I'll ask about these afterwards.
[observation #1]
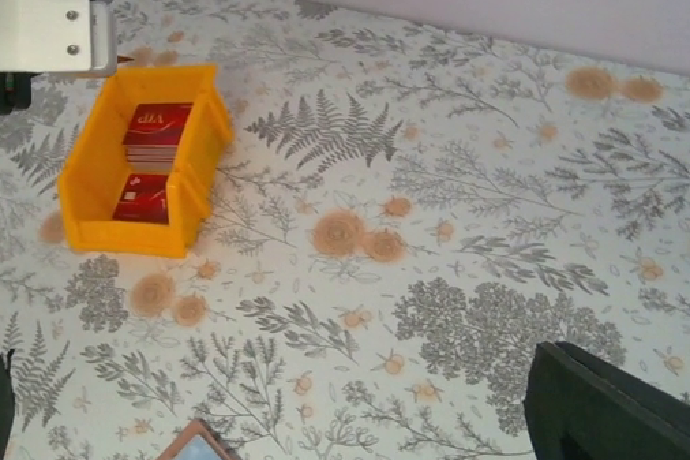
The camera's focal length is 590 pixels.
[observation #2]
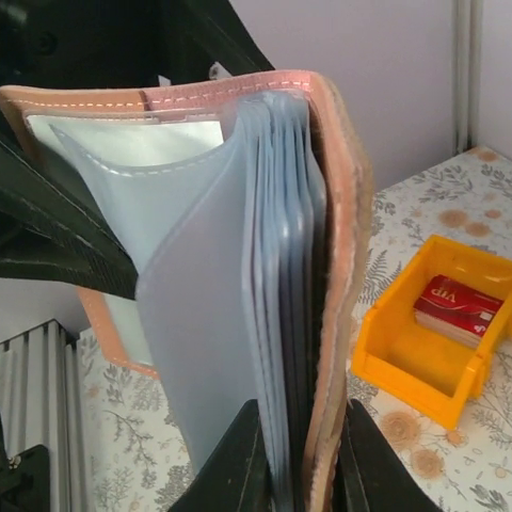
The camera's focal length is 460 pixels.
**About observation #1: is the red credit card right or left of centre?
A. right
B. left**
B

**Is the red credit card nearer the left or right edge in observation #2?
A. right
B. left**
A

